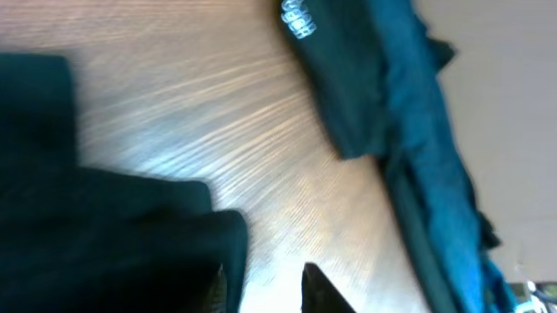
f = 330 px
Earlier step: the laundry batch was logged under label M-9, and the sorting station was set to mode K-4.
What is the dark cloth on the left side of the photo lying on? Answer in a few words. On a wood-grain surface
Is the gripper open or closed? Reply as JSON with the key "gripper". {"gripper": "open"}
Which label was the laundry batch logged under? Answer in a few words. Label M-9
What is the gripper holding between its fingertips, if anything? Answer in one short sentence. The gripper is not holding anything between its fingertips.
Check whether the distance from the camera to the spot at (142, 258) exceeds 2.4 in. Yes.
I want to know how far the spot at (236, 141) is from the clothes at (66, 234). 3.4 in.
Distance from camera to the spot at (521, 70): does it exceed 40 in? No.
